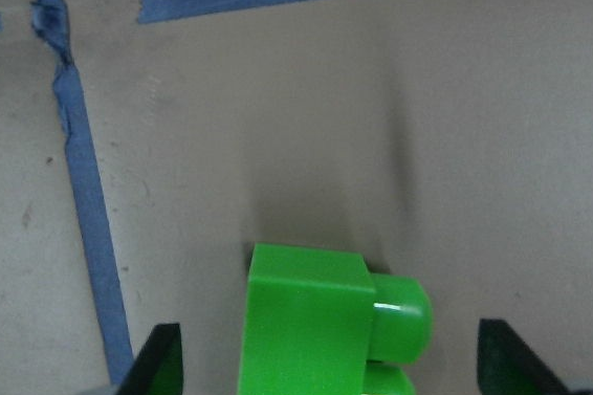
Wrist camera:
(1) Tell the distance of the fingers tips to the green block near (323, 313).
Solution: 0.021 m
